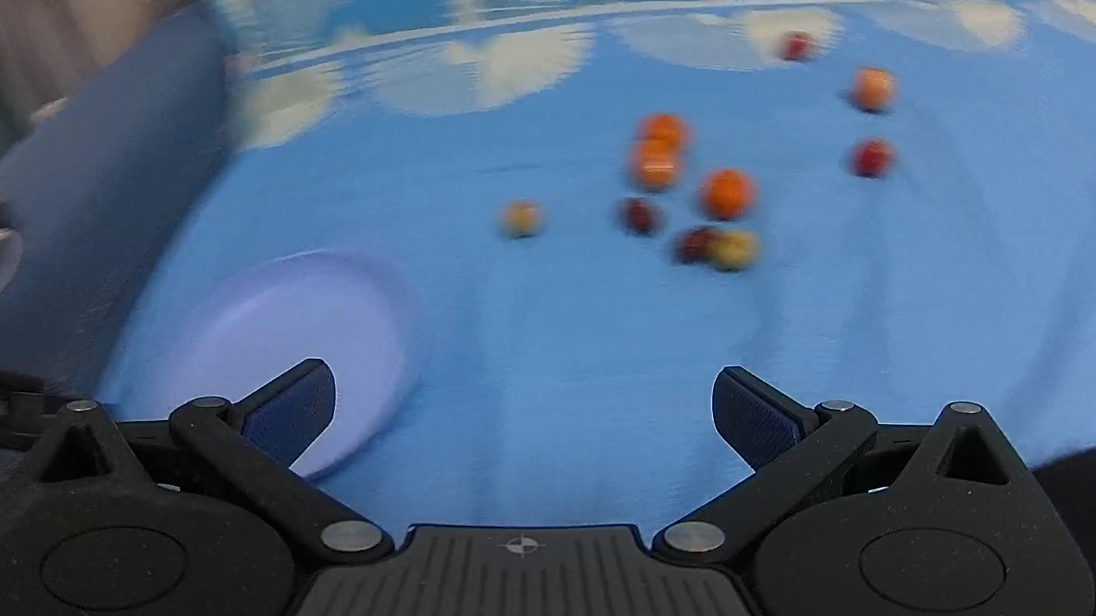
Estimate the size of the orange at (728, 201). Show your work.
Actual size ≈ 3.5 cm
Endpoints: (728, 169), (728, 219)
Size in the image = 219 - 169 = 50 px
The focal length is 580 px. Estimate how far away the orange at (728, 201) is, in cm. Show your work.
Depth = focal length * actual size / size in the image = 580 * 3.5 / 50 = 40.6 cm
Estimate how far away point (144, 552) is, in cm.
4.6
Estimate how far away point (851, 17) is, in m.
0.589
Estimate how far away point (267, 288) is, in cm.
41.4
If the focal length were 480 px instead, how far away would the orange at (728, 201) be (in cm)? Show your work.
Depth = focal length * actual size / size in the image = 480 * 3.5 / 50 = 33.6 cm
